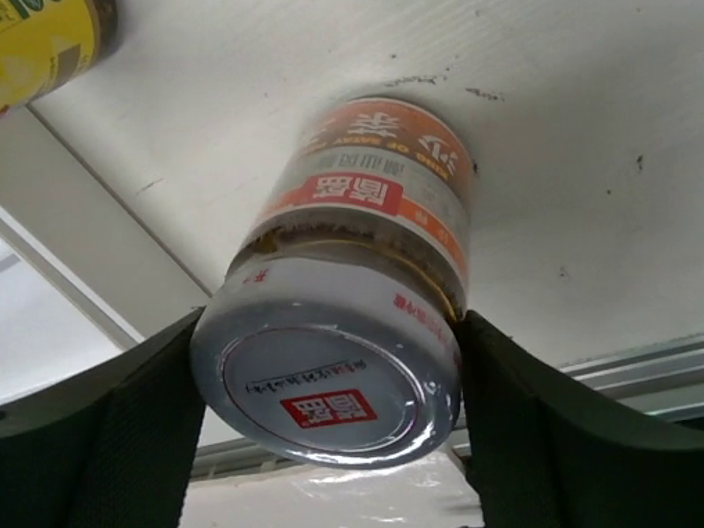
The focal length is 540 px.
how far away is pixel (692, 88) from the camera in this shot
Measure in m.
Answer:
~0.150m
Compute the depth of pixel (374, 351) in camera coordinates. Measure in m.
Answer:
~0.106m
Can you measure pixel (692, 88) to pixel (549, 7)? Measure in m.
Answer:
~0.047m
Work out whether pixel (473, 182) or pixel (459, 42) is the more distant one.
Answer:
pixel (473, 182)
Given pixel (600, 53) and pixel (97, 351), return the one farther from the camera.
Answer:
pixel (97, 351)
the depth at pixel (549, 7)? Measure in m.
Answer:
~0.145m
What is the Euclidean distance between pixel (97, 351) and pixel (459, 42)? Measure in m.
Answer:
~0.241m
